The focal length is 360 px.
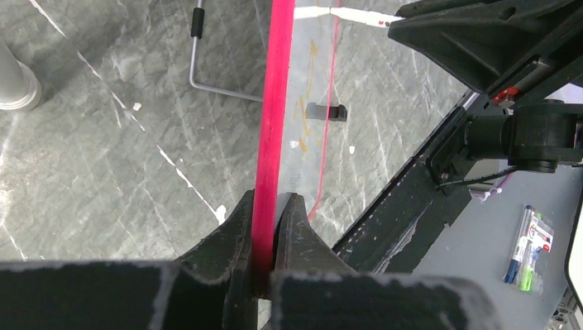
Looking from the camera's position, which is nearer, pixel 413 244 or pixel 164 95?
pixel 164 95

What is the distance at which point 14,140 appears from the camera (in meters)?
0.266

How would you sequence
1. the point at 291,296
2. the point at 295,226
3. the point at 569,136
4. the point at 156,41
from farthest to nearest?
the point at 569,136 > the point at 156,41 > the point at 295,226 > the point at 291,296

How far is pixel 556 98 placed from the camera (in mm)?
437

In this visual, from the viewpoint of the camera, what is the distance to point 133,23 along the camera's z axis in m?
0.303

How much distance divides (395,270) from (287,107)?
42.2 cm

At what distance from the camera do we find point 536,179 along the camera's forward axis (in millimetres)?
654

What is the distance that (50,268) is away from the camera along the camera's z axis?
0.034 metres

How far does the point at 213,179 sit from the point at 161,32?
0.142 m

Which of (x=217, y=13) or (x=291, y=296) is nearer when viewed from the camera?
(x=291, y=296)

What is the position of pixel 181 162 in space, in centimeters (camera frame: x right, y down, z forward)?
(-10.2, -0.2, 33.1)

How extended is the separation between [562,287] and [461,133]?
47.7cm

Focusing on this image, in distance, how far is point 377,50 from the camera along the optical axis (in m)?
0.446

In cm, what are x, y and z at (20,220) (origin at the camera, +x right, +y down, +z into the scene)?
(-20.9, 4.3, 27.1)

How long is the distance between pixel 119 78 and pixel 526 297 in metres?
0.753

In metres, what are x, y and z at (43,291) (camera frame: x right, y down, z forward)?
(-0.023, 0.012, 0.032)

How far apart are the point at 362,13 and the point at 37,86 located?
0.234 metres

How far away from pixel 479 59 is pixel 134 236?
0.303m

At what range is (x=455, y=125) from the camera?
1.718ft

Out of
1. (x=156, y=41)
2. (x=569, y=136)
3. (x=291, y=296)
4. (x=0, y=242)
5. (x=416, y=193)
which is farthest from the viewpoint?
(x=416, y=193)

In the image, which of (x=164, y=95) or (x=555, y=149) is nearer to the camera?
(x=164, y=95)

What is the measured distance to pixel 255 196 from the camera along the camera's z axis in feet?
0.311

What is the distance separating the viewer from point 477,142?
0.509 meters
